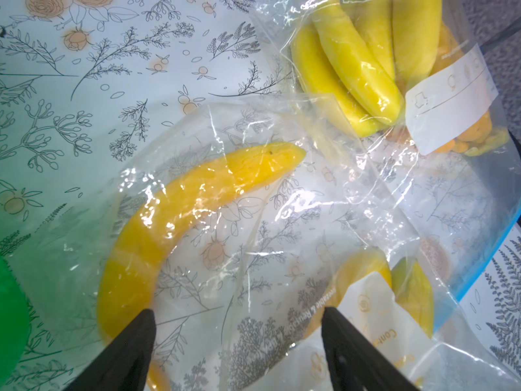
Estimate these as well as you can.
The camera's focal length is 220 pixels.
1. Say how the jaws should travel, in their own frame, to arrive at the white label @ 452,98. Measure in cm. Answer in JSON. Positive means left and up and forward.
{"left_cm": -17.1, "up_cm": 7.3, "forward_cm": 12.4}
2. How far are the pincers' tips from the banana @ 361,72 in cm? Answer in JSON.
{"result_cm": 18.7}
